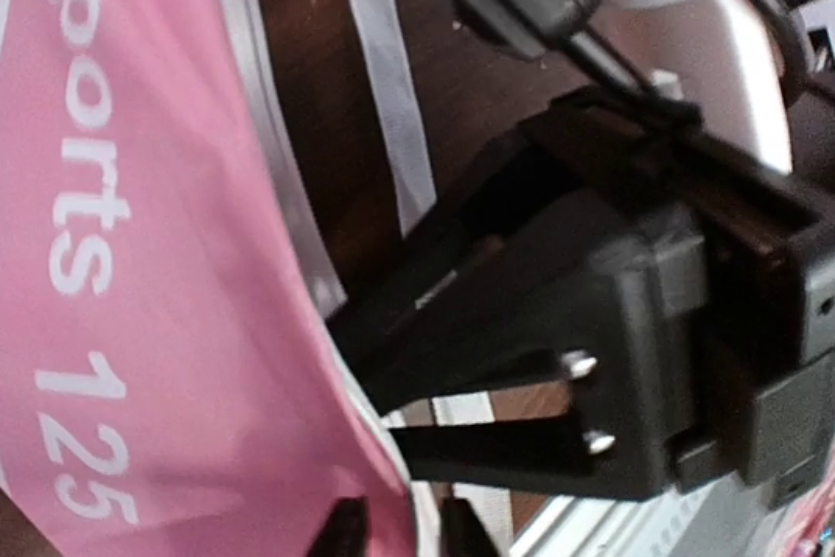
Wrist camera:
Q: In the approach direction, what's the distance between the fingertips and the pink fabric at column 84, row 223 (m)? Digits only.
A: 0.029
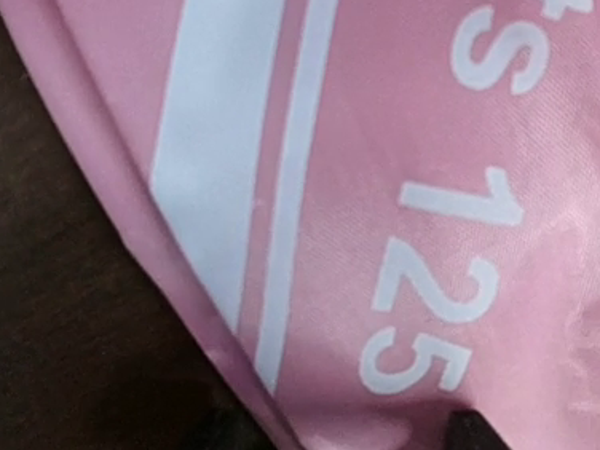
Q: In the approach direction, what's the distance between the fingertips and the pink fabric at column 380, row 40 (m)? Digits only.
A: 0.023
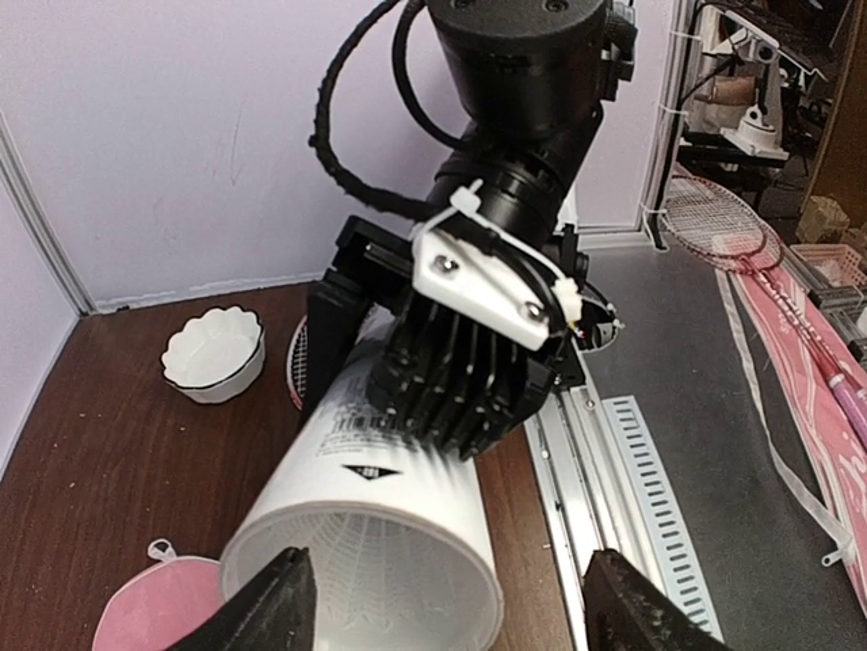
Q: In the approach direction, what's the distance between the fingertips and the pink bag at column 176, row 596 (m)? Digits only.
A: 0.130
